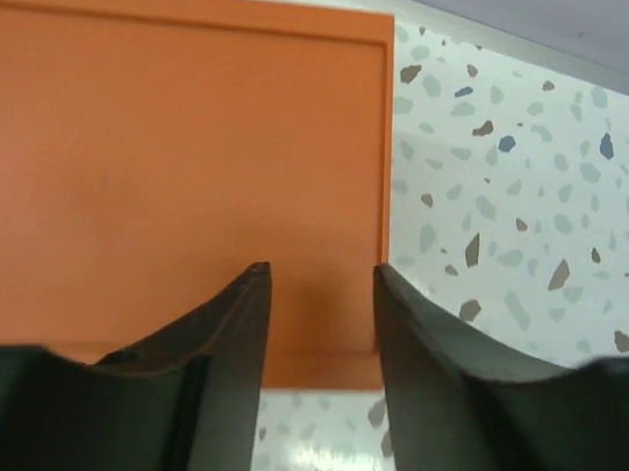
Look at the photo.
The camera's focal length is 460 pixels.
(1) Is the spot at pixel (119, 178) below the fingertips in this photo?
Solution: no
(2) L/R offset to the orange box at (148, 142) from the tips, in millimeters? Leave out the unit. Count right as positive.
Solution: -70
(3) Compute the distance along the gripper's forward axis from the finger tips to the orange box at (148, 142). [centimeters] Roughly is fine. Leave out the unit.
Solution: 6
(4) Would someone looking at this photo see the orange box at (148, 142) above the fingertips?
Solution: yes
